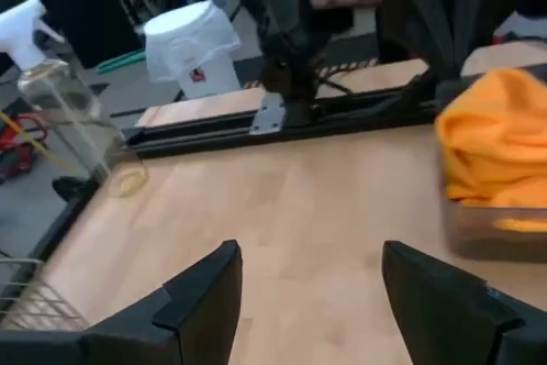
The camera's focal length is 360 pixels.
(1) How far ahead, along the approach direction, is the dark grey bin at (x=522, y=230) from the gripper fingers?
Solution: approximately 152 millimeters
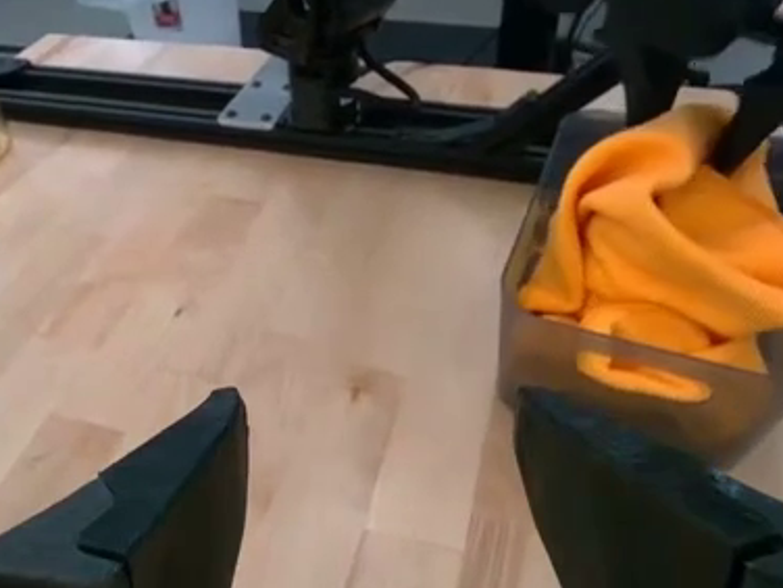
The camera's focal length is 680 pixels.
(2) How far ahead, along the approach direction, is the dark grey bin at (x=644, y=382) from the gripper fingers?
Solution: approximately 170 millimeters
